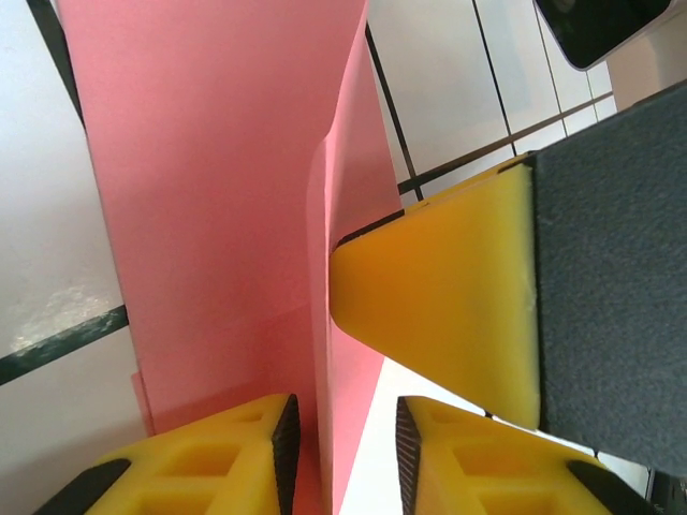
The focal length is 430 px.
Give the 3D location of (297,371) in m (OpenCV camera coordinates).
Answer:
(-0.011, 0.028, 0.108)

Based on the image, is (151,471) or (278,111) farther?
(278,111)

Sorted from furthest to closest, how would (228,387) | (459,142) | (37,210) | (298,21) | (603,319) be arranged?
1. (459,142)
2. (298,21)
3. (228,387)
4. (37,210)
5. (603,319)

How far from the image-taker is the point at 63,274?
0.075m

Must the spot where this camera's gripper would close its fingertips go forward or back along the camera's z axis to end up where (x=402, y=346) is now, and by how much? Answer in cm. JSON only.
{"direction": "back", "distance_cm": 2.6}

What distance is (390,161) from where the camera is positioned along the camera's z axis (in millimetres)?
148

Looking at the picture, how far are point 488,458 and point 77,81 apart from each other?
0.334ft

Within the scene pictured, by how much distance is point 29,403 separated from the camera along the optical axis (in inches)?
2.75

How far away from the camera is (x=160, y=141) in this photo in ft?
0.297

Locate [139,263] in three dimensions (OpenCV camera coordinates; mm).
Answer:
(-41, 1, 85)

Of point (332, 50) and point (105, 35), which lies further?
point (332, 50)

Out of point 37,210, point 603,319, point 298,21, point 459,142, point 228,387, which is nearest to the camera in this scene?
point 603,319

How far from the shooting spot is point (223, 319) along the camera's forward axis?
0.096 m

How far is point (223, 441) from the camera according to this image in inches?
2.80

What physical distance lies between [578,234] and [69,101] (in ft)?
0.292

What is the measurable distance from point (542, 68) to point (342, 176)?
22.4 cm

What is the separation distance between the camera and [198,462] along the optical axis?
0.072 m

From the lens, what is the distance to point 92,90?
0.082 m

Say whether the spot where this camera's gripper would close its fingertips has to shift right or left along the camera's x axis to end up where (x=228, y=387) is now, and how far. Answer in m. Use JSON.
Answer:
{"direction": "left", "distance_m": 0.027}

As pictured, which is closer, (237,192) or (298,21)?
(237,192)

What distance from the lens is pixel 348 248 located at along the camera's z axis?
7.5 centimetres

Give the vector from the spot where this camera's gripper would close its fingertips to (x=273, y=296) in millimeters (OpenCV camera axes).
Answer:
(-18, -25, 12)

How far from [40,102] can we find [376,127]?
3.80 inches

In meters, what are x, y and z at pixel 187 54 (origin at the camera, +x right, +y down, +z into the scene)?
(-0.036, -0.048, 0.097)

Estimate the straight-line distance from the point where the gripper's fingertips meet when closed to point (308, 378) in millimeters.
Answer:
20

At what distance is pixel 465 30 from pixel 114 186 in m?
0.186

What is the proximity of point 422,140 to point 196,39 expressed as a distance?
0.303 ft
